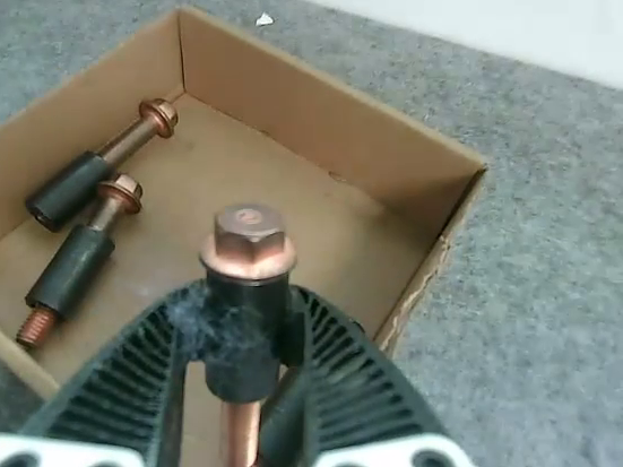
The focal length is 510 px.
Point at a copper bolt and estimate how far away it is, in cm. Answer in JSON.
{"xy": [250, 247], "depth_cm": 9.8}
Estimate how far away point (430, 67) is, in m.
0.299
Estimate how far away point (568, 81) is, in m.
0.297
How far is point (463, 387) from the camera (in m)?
0.190
